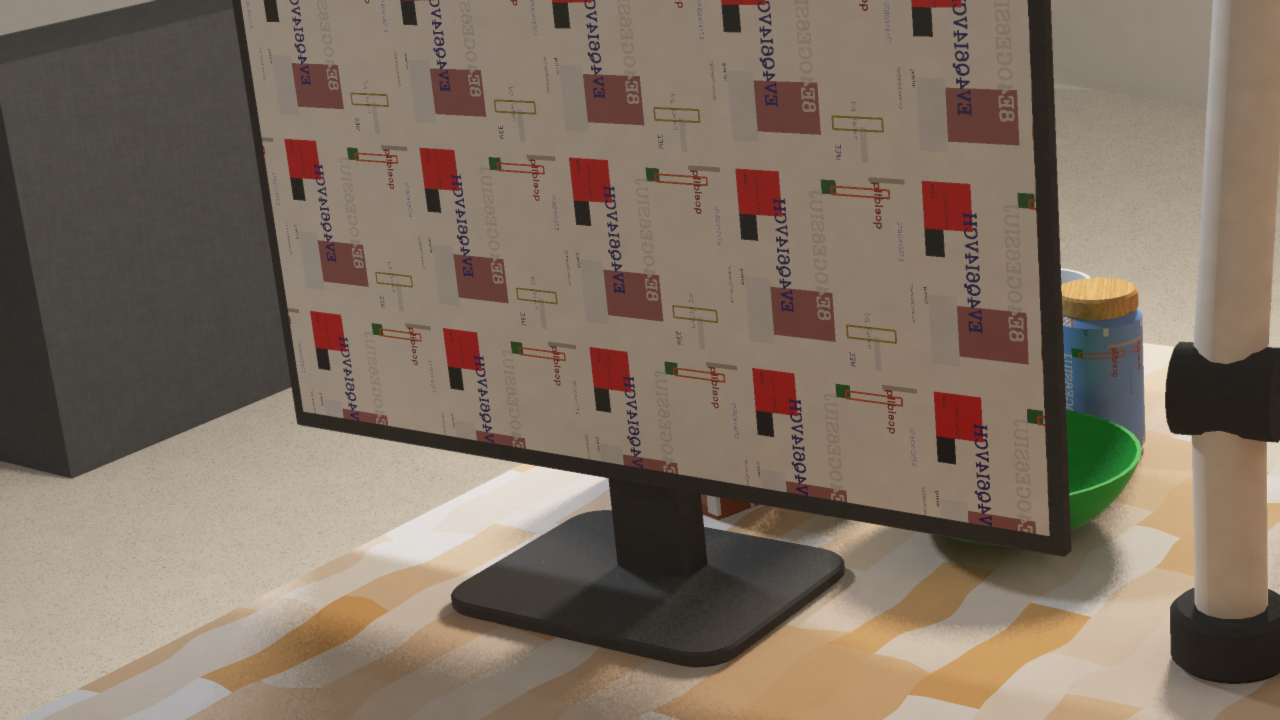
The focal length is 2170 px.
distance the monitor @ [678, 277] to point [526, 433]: 0.6 ft
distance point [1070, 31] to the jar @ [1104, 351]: 17.1 ft
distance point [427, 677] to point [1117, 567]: 1.4 ft
